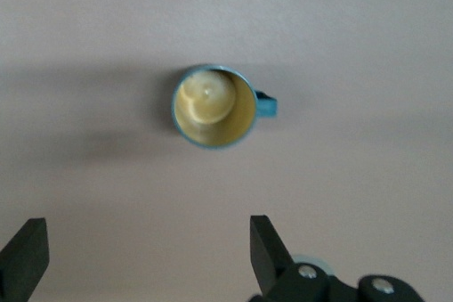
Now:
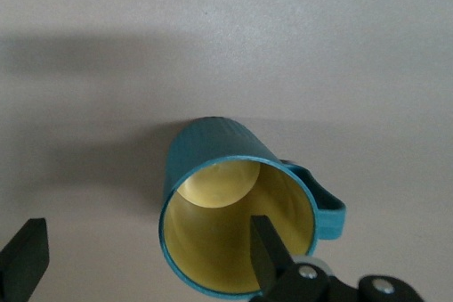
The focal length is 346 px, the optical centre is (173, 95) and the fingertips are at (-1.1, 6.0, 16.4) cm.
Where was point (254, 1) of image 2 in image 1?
out of view
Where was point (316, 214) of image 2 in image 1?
[257, 104]
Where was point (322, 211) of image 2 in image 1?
[260, 100]
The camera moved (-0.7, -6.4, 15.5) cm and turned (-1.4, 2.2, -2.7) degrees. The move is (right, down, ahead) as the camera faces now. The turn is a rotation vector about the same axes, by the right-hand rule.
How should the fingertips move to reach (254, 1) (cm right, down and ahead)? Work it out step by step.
Match in image 1: out of view, so can't triangulate
Depth by eye: about 24.8 cm
Right of the camera = (x - centre x) * depth / focal length = (254 - 173) * 24.8 / 346 = 5.8 cm
Down from the camera = (y - centre y) * depth / focal length = (1 - 95) * 24.8 / 346 = -6.7 cm
Offset = (right, down, depth) - fingertips = (5.8, -6.7, 24.8) - (-1.1, 6.0, 16.4) = (6.9, -12.7, 8.4) cm
Would the fingertips close on that exact spot? no
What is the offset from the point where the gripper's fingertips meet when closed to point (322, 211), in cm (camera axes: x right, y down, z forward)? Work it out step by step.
Match in image 1: (260, 100)
Lens distortion: small
Without the rotation = (260, 100) rotated by (1.4, -2.2, 2.7) degrees = (246, 95)
Parallax in y = 95 - 211 = -116 px
Pixels from centre = 95 - 95 = 0 px
Depth = (focal length * move down - pixels from centre * move ahead) / parallax = (346 * (-6.4) - 0 * 15.5) / (-116) = (-2214.4 - 0) / (-116) = -2214.4 / (-116) = 19.1 cm
Right of the camera = (x - centre x) * depth / focal length = (322 - 173) * 19.1 / 346 = 8.2 cm
Down from the camera = (y - centre y) * depth / focal length = (211 - 95) * 19.1 / 346 = 6.4 cm
Offset = (right, down, depth) - fingertips = (8.2, 6.4, 19.1) - (-1.1, 6.0, 16.4) = (9.3, 0.4, 2.7) cm
Would the fingertips close on that exact spot? no
